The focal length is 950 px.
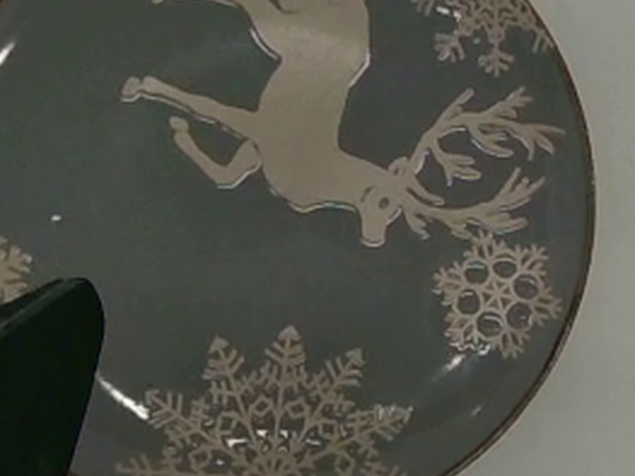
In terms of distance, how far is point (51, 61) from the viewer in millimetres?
298

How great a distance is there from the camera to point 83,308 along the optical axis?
149 millimetres

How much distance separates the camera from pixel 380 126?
0.321m

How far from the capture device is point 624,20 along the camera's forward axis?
336 mm

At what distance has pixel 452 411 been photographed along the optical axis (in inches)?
12.56

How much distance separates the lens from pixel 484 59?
31.8cm

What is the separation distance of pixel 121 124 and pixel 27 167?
0.031 meters

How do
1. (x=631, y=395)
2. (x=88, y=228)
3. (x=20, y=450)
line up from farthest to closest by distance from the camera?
(x=631, y=395) → (x=88, y=228) → (x=20, y=450)

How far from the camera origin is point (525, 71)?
12.51 inches

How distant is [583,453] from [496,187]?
10.2cm

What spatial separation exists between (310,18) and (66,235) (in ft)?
0.345

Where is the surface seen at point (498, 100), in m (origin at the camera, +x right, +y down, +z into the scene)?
(0.063, -0.048, 0.322)

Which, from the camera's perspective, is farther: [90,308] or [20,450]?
[90,308]

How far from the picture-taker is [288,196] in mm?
320

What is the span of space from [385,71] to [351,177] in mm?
38

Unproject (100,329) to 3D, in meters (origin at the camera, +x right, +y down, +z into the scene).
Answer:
(-0.035, 0.015, 0.160)

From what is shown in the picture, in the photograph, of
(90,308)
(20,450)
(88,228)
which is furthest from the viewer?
(88,228)

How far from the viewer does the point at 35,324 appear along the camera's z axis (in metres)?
0.130

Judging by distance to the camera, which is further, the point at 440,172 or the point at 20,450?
the point at 440,172

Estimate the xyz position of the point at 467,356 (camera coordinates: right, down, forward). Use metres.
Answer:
(0.052, 0.040, 0.323)

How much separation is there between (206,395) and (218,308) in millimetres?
28

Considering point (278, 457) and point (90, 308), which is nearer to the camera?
point (90, 308)

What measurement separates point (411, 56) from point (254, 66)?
53 mm
